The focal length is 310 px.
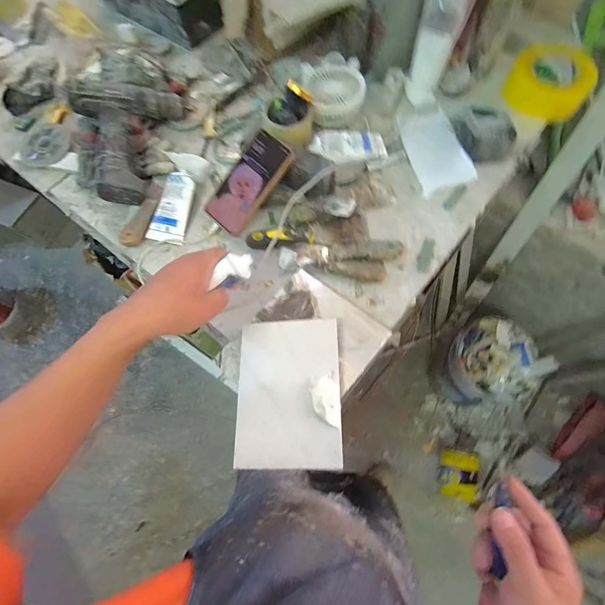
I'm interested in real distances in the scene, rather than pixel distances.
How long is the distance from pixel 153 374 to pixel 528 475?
1.68 meters

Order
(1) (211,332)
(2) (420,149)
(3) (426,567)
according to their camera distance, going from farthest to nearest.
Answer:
(3) (426,567)
(2) (420,149)
(1) (211,332)

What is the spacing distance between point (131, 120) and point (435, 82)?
0.56 m

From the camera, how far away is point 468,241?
1142 millimetres

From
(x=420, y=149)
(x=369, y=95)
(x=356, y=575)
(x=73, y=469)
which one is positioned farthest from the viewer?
(x=73, y=469)

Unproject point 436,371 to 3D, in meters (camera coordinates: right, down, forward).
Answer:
(0.608, 0.314, 1.350)

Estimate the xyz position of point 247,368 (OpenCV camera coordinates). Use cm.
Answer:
(-7.3, 9.1, 41.7)

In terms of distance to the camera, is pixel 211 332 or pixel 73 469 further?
pixel 73 469

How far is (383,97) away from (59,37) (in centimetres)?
74.5

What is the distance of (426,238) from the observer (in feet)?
1.64

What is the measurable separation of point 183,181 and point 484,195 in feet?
1.67

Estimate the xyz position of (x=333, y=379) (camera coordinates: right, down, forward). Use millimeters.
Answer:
(40, 99, 386)

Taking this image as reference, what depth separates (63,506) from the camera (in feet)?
4.17

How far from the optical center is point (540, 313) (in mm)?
1124

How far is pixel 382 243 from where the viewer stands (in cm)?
47.7

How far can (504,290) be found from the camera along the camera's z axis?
1.17 metres

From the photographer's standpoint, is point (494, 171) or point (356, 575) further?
point (494, 171)

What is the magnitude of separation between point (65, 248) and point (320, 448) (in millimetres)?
2055

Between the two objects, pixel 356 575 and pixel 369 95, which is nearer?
pixel 356 575

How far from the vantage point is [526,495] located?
0.932 ft

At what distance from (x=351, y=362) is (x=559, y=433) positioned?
4.758ft

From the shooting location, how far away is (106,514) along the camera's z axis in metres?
1.27

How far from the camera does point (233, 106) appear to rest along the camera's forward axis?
25.64 inches
